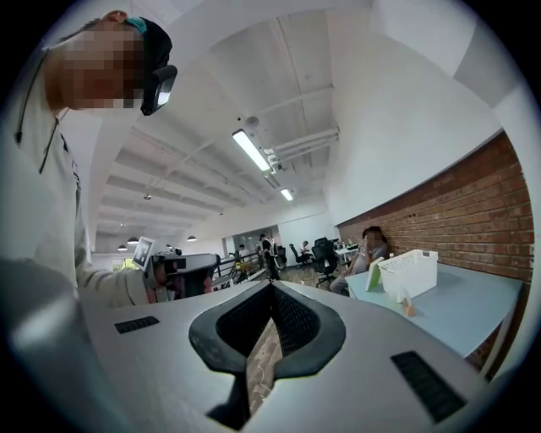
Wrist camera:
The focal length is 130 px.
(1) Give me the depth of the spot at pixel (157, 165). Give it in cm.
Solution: 239.7
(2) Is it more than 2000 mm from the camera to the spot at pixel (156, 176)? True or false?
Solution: True.
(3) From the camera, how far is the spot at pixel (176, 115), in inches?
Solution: 57.6
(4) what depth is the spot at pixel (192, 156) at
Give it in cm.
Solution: 240.2
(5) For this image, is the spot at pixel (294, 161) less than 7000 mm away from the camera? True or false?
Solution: True.
